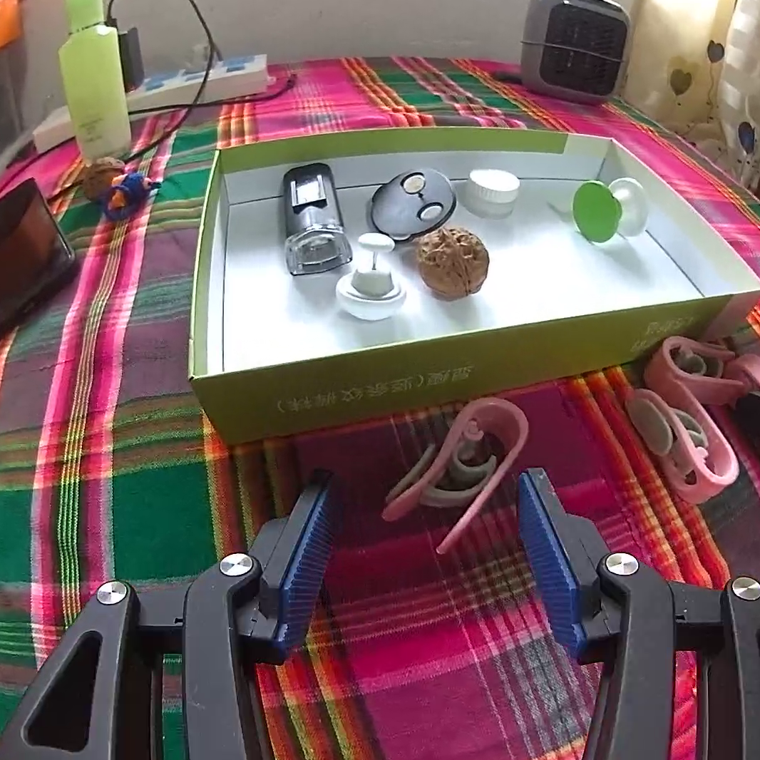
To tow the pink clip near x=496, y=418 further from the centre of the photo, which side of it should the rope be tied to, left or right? right
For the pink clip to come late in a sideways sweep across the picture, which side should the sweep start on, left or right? left
